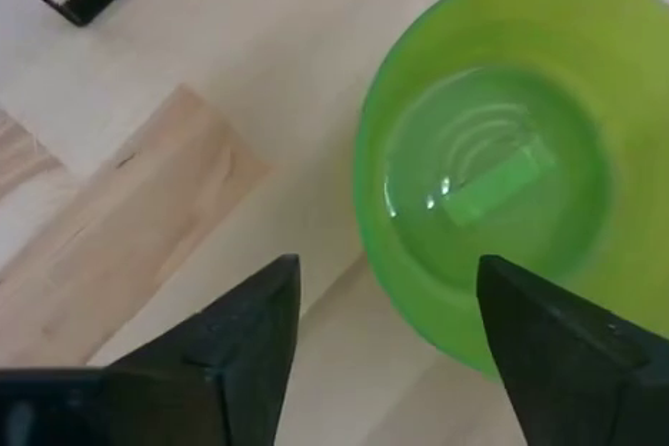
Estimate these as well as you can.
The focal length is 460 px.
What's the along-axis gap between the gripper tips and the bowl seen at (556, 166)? 0.072 m.
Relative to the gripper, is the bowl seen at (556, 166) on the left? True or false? False.
